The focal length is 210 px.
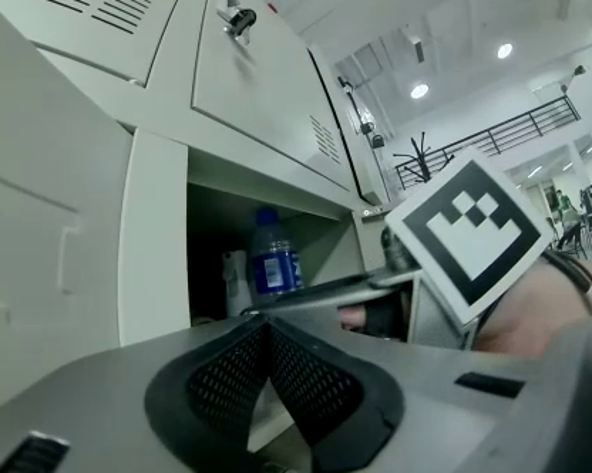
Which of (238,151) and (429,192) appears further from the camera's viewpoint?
(238,151)

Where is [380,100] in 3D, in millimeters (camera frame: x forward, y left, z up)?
(4182, -2013, 3042)

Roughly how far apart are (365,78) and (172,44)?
4884mm

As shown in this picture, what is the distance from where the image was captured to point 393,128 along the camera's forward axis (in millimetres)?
5157

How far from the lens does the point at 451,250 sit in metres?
0.09

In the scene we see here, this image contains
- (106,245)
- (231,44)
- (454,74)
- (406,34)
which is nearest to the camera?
(106,245)

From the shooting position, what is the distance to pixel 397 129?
523.9cm

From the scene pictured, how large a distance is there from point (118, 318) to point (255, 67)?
0.25 meters

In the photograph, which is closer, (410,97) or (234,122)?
(234,122)

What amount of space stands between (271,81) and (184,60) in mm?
120

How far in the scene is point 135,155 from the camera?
0.252 feet

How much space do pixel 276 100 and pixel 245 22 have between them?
8.5cm

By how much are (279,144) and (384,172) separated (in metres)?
0.58

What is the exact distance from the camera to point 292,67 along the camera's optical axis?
27.5cm

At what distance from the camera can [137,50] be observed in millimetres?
78

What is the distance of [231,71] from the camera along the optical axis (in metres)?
0.15

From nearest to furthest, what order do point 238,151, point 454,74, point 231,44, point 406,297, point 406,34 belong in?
point 406,297 → point 238,151 → point 231,44 → point 406,34 → point 454,74

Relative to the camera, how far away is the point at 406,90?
394.5 centimetres

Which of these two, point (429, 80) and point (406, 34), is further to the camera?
point (429, 80)

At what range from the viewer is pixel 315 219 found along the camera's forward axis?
354 mm

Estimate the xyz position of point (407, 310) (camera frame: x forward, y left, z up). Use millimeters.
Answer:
(109, -60, -40)

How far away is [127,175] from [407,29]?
4.83 meters

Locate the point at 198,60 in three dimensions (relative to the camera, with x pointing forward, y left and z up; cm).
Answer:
(11.8, 7.1, 13.2)
